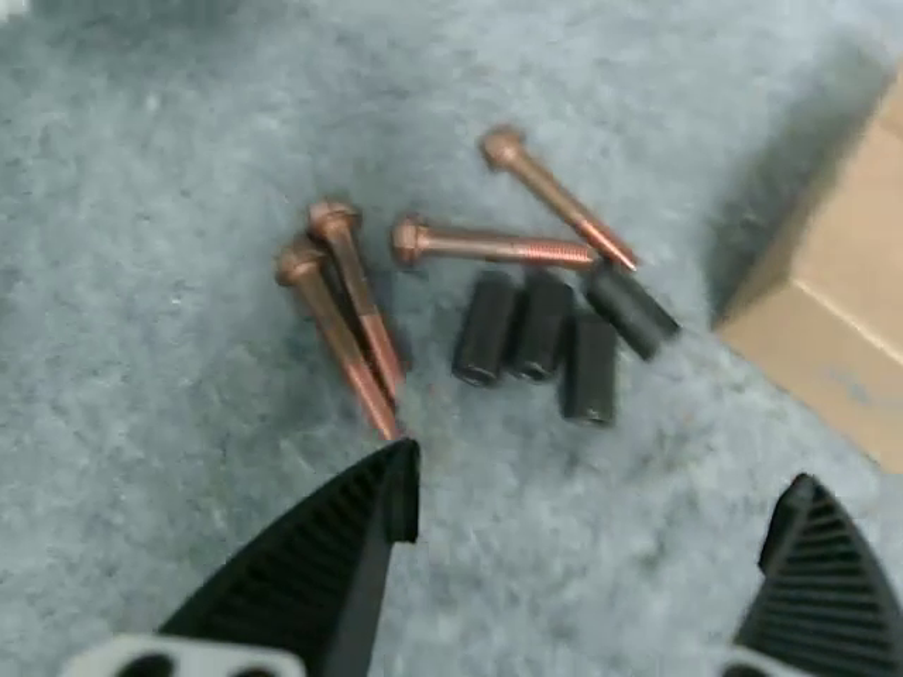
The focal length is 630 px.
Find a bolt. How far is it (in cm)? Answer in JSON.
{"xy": [505, 154], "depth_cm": 24.4}
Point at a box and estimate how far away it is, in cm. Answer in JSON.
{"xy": [813, 316], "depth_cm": 19.9}
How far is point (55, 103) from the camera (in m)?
0.23
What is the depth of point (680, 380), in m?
0.23
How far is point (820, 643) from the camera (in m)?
0.08
